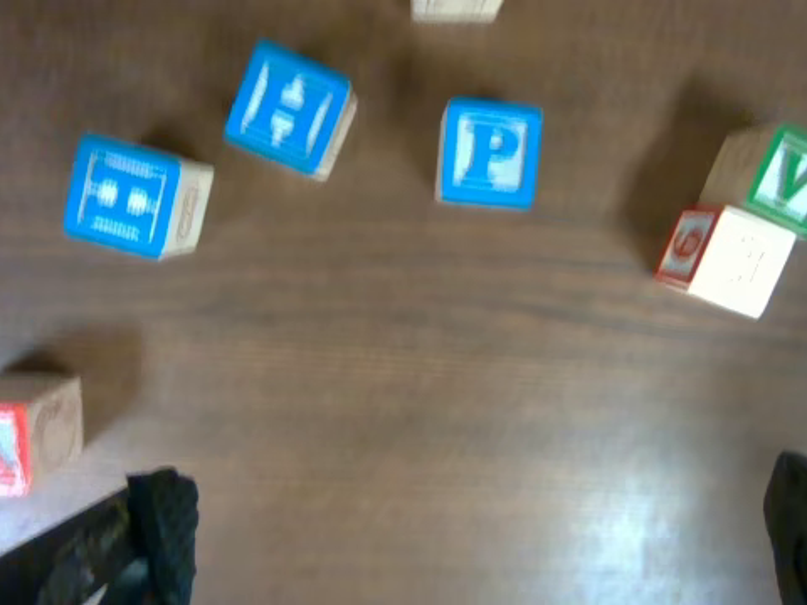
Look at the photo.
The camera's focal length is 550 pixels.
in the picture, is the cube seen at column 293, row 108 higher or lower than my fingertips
Higher

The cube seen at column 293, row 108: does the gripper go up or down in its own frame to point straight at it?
Up

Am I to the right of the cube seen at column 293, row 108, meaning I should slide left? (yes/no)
Yes

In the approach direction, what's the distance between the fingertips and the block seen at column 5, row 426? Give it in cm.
6.6cm

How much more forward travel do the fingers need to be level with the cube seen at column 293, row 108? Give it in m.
0.104m

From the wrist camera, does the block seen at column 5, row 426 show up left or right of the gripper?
Left

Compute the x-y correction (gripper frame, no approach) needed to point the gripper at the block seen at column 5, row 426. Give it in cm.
Left by 14.6cm / down by 3.9cm

